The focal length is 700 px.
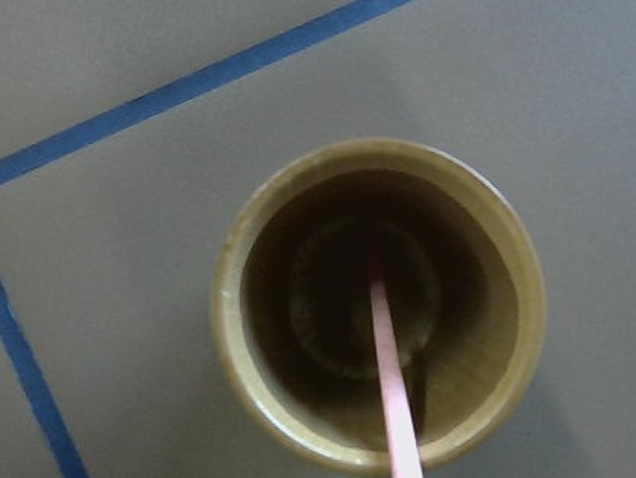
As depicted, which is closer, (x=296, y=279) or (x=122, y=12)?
(x=296, y=279)

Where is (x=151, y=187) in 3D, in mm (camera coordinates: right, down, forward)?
(-71, -22, 305)

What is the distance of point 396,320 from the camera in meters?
0.288

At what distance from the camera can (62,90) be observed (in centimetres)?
30.9

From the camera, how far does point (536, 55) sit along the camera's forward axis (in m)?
0.302

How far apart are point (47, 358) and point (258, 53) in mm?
157

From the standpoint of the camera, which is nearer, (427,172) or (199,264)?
(427,172)

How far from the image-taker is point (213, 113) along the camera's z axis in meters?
0.306

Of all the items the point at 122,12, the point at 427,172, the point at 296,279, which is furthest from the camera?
the point at 122,12

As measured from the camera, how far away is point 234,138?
0.305 metres

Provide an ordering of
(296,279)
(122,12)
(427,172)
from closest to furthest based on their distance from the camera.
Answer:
(427,172), (296,279), (122,12)

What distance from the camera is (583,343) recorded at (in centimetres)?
29.3

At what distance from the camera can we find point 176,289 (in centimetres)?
30.2

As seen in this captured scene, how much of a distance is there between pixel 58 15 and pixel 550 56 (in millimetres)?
212

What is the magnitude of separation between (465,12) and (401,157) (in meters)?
0.158

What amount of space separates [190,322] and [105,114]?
0.096 meters

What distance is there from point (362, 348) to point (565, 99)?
0.139 m

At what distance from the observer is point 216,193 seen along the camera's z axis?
30.4 cm

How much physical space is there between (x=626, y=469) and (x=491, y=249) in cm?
16.4

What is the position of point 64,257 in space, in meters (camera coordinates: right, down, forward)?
(-0.107, 0.008, 0.305)

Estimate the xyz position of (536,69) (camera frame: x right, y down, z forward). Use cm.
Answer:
(9.5, -7.4, 30.2)

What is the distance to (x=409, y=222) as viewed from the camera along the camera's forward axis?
0.271 m
